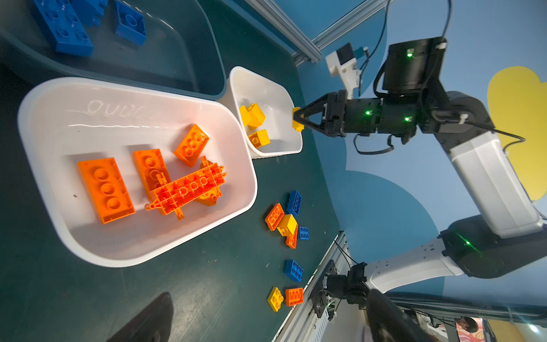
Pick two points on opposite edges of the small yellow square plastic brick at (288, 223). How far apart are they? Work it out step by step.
Real size ≈ 5.1 cm
Opposite edges: (282, 235), (293, 217)
Size in the image = sqrt((293 - 282)^2 + (235 - 217)^2) = 21 px
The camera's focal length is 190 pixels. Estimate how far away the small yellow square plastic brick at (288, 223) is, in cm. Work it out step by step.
Depth = focal length * real size / size in the image = 190 * 5.1 / 21 = 46.1 cm
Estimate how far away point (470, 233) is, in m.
0.354
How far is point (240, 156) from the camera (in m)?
0.336
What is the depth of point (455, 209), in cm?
64.5
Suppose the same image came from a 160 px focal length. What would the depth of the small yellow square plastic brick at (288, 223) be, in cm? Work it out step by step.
Depth = focal length * real size / size in the image = 160 * 5.1 / 21 = 38.9 cm
